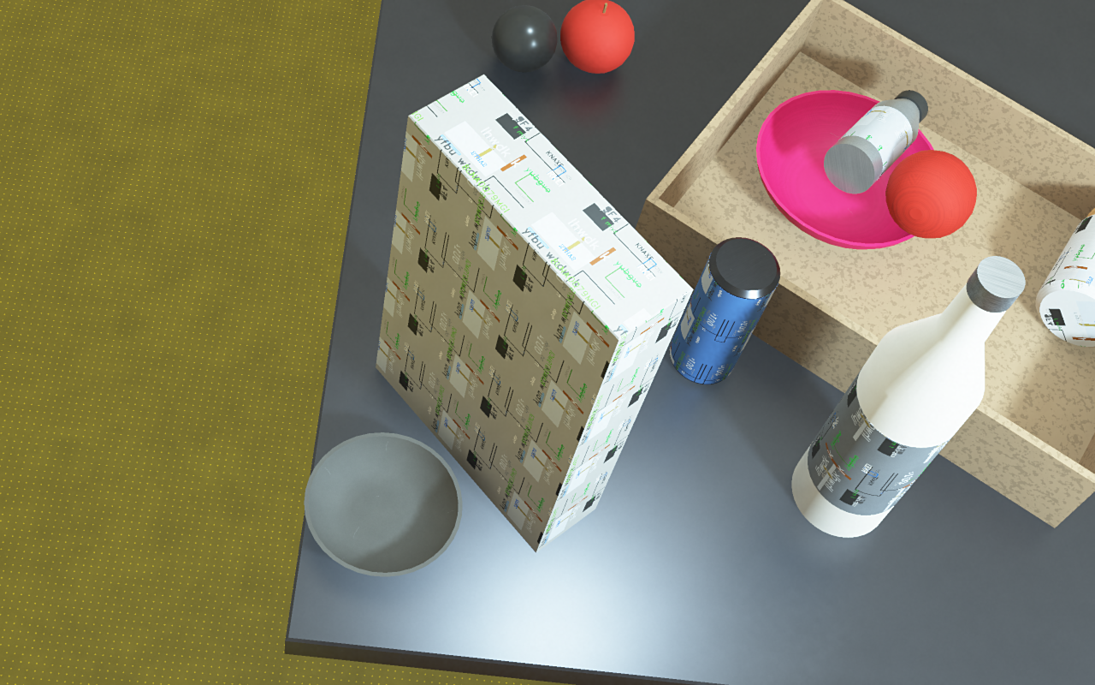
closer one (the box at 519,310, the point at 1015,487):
box at 519,310
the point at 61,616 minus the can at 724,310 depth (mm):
863
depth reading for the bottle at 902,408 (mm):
989
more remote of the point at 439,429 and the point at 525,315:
point at 439,429
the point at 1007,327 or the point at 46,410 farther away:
point at 46,410
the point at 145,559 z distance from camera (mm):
2022
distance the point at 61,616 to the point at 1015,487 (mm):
1291
